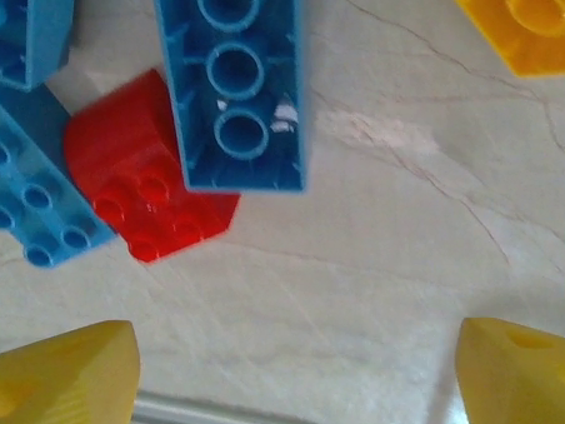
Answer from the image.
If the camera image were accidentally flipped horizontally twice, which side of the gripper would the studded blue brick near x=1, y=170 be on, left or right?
left
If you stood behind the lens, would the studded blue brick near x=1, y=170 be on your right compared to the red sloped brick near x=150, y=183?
no
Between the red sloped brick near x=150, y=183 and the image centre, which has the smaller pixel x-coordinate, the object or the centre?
the object
